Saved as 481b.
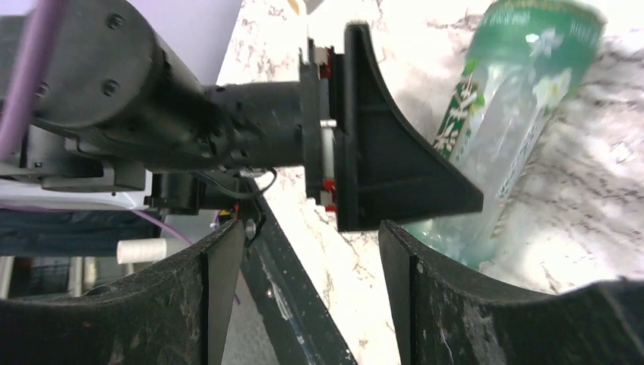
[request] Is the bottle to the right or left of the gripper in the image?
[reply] Right
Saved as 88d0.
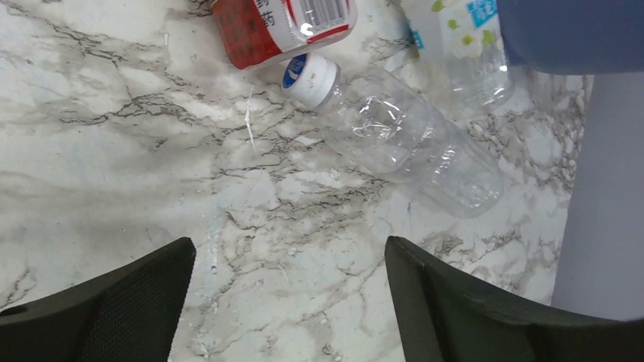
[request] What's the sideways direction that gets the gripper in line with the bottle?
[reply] Right
